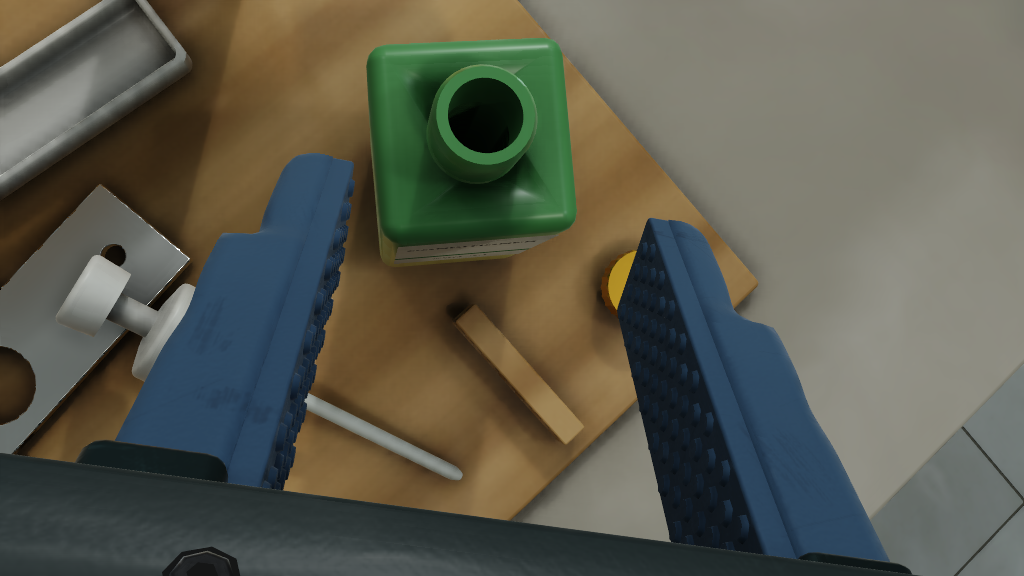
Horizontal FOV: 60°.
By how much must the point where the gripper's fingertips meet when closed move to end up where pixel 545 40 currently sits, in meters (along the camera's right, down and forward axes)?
(0.012, -0.054, 0.071)

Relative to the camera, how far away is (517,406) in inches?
12.95

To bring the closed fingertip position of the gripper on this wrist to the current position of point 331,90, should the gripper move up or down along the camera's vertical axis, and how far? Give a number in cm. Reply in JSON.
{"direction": "up", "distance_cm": 6.4}

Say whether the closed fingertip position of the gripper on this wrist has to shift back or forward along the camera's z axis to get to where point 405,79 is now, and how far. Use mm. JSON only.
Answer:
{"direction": "forward", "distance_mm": 64}

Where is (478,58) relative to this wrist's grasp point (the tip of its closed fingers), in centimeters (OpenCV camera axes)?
(-0.5, -4.8, 6.7)

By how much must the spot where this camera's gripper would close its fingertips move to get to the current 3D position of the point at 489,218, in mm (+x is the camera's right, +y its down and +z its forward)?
(-2, -9, 66)

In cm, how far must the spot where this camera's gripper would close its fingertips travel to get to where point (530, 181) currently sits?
7.1

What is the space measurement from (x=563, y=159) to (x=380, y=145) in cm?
4.5

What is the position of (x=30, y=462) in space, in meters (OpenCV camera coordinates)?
(-0.034, 0.012, 0.062)

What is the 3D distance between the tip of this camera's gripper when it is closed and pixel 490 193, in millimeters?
68

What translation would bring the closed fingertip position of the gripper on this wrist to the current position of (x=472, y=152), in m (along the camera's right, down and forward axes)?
(-0.005, -0.022, 0.044)

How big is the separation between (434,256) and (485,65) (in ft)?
0.29

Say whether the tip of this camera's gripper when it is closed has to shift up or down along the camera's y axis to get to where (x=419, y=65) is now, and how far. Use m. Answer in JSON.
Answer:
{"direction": "up", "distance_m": 0.046}

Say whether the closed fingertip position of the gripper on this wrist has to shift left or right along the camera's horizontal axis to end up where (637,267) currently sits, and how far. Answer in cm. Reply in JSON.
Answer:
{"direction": "right", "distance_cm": 2.5}

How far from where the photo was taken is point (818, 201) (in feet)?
1.17

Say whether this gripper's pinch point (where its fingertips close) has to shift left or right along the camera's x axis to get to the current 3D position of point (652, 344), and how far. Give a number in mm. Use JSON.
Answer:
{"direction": "right", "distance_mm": 25}

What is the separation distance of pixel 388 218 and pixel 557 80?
55 millimetres

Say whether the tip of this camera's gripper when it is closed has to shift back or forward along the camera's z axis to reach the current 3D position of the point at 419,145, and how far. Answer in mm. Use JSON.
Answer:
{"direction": "forward", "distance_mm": 64}

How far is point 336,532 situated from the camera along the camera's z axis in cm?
6.3

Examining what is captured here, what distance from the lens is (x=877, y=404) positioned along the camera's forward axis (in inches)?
14.12
